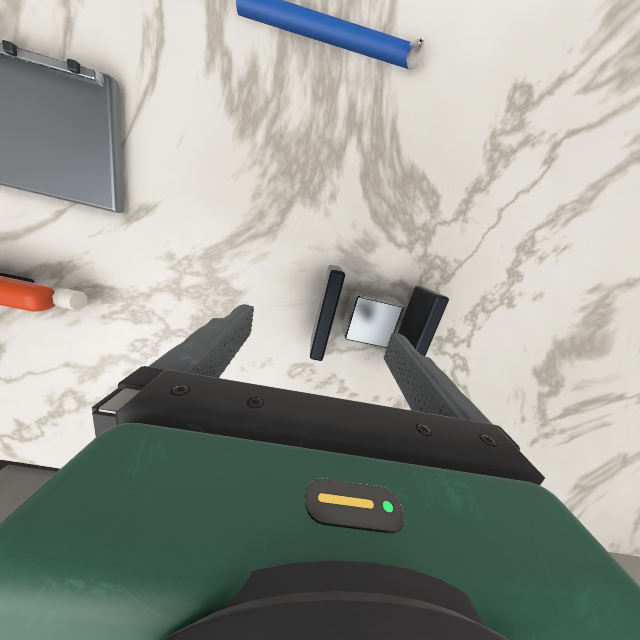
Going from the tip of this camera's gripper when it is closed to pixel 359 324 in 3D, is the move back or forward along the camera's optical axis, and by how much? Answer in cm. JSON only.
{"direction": "forward", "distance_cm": 5.0}

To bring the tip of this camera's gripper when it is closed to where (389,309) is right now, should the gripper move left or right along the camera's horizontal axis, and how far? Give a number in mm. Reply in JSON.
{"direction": "right", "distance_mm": 69}

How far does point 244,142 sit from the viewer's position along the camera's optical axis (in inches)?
8.60

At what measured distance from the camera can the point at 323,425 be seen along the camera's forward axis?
0.205ft

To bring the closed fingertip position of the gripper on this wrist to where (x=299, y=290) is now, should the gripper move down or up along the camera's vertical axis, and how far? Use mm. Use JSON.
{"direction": "up", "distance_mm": 45}

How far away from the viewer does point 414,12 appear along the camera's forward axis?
190 mm

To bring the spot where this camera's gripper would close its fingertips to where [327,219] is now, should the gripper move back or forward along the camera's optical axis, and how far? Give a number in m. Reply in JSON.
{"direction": "forward", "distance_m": 0.055}

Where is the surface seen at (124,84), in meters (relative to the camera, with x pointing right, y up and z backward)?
(-0.173, 0.209, -0.204)

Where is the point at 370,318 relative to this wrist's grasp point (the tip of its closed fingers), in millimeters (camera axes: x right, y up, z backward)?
(50, 12, -48)

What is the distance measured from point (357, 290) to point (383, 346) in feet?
0.22

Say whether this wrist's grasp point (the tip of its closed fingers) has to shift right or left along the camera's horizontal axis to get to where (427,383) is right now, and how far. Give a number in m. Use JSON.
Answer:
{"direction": "right", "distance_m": 0.056}

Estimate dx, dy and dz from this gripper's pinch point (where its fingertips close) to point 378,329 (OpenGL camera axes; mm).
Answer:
(59, 1, -52)

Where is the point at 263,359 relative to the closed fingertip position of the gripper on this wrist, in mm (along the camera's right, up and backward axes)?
(-73, -40, -107)

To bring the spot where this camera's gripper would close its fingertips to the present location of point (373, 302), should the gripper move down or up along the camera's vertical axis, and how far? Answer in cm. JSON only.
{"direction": "up", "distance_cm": 2.8}

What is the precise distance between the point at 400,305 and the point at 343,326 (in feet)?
0.22

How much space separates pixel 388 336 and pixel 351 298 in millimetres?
56

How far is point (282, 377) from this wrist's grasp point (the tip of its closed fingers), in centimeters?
14.2

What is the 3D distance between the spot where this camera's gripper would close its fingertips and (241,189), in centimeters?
16.9

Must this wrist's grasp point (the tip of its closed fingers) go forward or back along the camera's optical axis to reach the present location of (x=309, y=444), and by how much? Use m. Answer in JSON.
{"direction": "back", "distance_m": 0.129}

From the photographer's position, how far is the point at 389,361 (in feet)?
0.58
